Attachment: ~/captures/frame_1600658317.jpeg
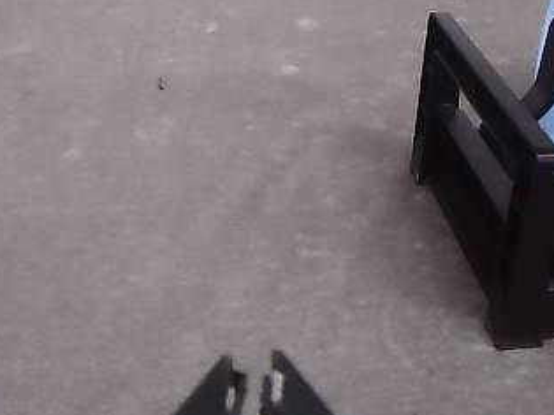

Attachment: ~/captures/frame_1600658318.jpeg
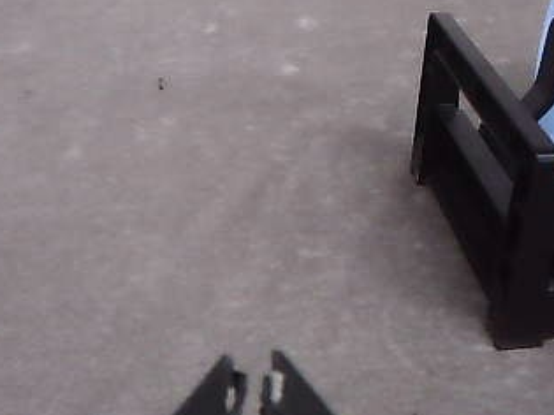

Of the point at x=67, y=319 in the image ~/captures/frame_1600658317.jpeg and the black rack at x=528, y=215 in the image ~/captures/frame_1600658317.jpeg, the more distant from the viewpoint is the point at x=67, y=319 in the image ~/captures/frame_1600658317.jpeg.
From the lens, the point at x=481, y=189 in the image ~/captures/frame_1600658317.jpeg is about 30.8 centimeters away.
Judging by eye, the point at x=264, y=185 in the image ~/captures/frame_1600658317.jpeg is 37.4 centimeters from the camera.
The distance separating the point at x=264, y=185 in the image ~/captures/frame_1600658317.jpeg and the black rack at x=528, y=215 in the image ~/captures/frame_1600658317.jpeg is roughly 14.6 centimeters.
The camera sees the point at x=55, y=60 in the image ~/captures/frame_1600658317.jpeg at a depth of 49.0 centimeters.
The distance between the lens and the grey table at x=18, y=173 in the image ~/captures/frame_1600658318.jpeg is 38.4 centimeters.
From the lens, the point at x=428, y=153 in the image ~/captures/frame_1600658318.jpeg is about 36.5 centimeters away.
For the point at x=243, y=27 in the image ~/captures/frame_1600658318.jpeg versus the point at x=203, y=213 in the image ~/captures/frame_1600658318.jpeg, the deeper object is the point at x=243, y=27 in the image ~/captures/frame_1600658318.jpeg.
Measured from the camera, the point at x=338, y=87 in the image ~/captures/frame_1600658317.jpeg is 45.8 centimeters away.
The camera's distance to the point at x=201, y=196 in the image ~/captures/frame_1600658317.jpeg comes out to 36.7 centimeters.
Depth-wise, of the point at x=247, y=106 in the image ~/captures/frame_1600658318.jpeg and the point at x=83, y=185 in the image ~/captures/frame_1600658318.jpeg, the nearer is the point at x=83, y=185 in the image ~/captures/frame_1600658318.jpeg.
